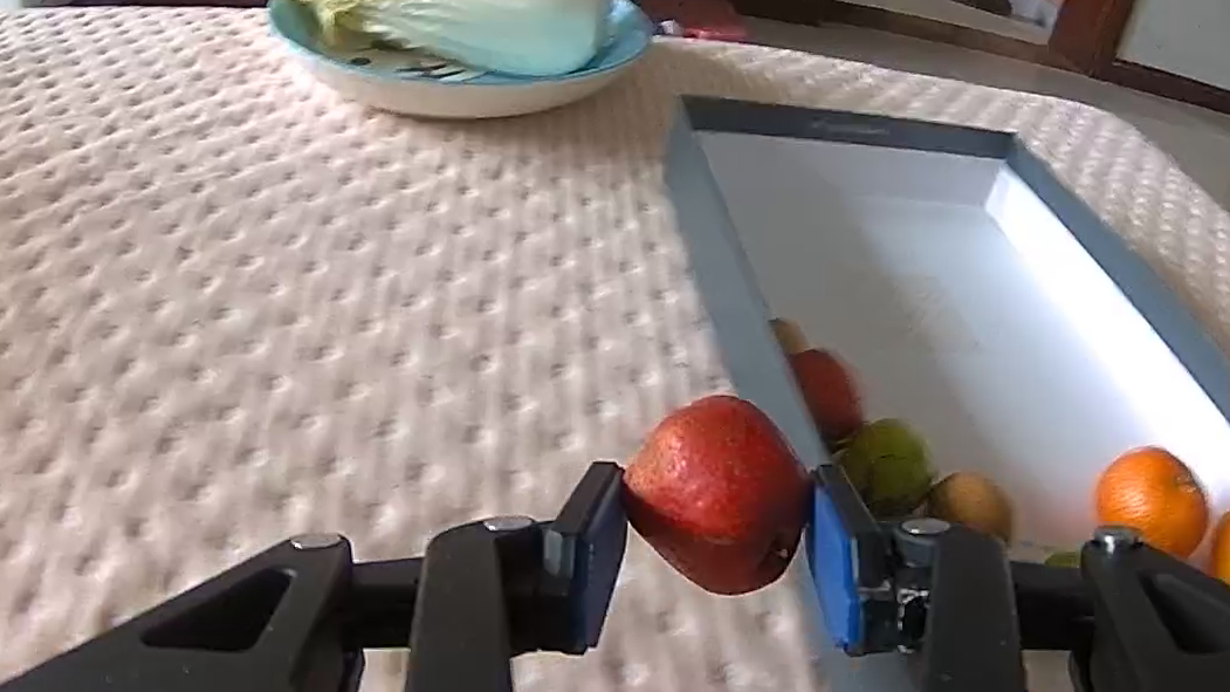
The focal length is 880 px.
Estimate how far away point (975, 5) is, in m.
2.995
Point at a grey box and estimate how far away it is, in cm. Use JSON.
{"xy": [1118, 260], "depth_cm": 34.0}
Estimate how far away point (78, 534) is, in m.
0.176
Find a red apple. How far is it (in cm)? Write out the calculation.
Position in the image: (716, 492)
Edges: (655, 427), (789, 562)
Apparent size = √((789 − 655)² + (562 − 427)²) = 190 px
True size ≈ 3.3 cm
Distance from the camera = focal length × true size ÷ apparent size = 880 × 3.3 ÷ 190 = 15.3 cm
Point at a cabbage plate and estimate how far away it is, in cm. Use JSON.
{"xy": [461, 90], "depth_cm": 36.6}
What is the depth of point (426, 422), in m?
0.244
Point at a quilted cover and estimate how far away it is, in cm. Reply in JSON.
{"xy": [192, 307], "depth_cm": 25.6}
